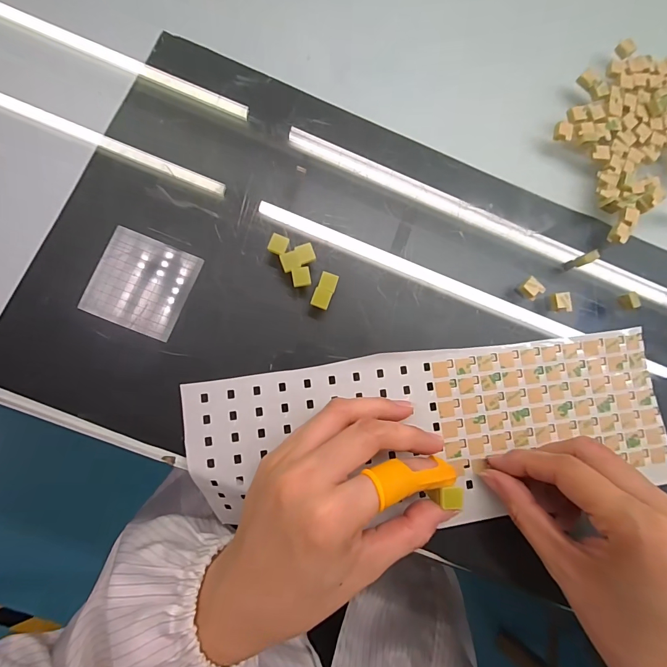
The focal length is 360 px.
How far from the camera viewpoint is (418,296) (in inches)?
31.93

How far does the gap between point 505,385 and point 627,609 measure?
0.111m

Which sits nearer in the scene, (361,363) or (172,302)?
(361,363)

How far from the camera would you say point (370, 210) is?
992 millimetres

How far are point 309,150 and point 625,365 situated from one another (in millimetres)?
885

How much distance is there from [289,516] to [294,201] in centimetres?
97.1

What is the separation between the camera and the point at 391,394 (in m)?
0.218

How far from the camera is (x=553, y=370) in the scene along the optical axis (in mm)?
230

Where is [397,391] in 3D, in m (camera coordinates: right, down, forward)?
(0.038, 0.034, 0.218)

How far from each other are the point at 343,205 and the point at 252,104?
0.332 meters

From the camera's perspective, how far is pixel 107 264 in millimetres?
2398

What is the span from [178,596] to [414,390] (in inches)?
6.62

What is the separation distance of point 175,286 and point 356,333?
2.041m

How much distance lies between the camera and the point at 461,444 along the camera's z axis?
0.219m

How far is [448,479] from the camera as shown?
0.620ft

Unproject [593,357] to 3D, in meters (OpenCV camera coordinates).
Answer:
(0.168, 0.015, 0.234)

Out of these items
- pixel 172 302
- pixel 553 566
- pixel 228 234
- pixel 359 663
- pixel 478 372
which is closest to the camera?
pixel 553 566

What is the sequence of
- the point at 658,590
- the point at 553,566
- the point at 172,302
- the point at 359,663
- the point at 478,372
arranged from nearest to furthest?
the point at 658,590 < the point at 553,566 < the point at 478,372 < the point at 359,663 < the point at 172,302

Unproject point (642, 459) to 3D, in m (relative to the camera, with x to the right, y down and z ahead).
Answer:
(0.194, 0.079, 0.230)

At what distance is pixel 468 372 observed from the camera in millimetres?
223

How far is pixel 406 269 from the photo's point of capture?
2.732ft

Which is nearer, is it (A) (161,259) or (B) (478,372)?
(B) (478,372)

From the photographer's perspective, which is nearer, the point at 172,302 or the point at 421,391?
the point at 421,391
